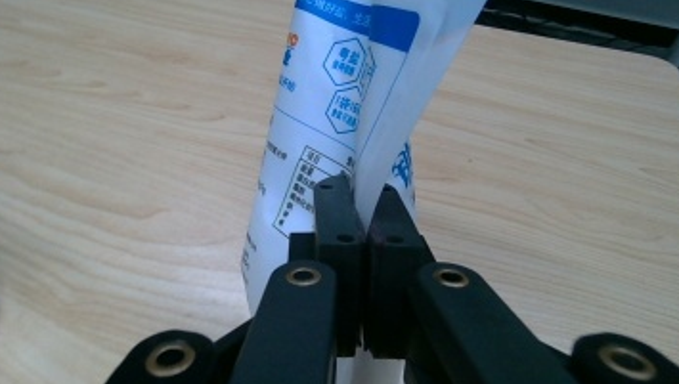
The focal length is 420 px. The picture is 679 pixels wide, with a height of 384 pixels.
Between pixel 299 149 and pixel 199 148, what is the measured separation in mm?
188

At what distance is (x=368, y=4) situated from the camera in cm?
10.2

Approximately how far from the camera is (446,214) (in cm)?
26.0

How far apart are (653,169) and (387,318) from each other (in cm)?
29.9

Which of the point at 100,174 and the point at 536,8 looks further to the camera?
the point at 536,8

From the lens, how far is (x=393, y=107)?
3.46 inches

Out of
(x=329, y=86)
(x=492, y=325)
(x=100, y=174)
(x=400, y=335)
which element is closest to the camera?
(x=492, y=325)

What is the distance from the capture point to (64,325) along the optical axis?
199 mm

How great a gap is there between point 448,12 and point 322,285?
0.053 m

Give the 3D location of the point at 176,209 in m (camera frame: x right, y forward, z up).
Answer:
(-0.101, 0.254, -0.011)

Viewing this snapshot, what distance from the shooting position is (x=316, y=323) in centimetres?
6.1

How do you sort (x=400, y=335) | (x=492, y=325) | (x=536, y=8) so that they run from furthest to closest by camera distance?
(x=536, y=8) → (x=400, y=335) → (x=492, y=325)

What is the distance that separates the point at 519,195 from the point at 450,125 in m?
0.078

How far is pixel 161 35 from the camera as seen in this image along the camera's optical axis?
0.402 metres

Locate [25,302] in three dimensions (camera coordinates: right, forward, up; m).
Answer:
(-0.164, 0.207, -0.058)

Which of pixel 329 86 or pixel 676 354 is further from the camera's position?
pixel 676 354

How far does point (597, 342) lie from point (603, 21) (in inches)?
64.62

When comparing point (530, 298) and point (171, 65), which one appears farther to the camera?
point (171, 65)

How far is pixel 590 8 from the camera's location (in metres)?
1.361

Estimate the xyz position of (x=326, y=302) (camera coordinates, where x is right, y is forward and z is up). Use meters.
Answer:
(-0.002, 0.066, -0.018)

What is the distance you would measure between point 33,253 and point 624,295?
32.7 centimetres

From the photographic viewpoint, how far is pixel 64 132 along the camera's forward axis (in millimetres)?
299

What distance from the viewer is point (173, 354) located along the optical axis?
0.189ft
